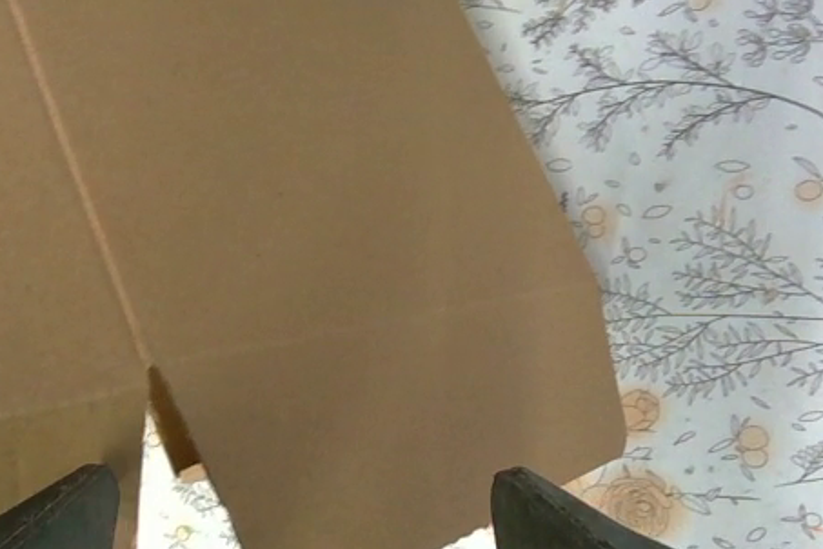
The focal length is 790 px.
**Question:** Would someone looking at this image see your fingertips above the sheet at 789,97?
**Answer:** no

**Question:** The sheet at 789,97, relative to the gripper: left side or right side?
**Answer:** right

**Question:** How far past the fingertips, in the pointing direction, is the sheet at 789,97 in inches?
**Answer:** 7.8 inches

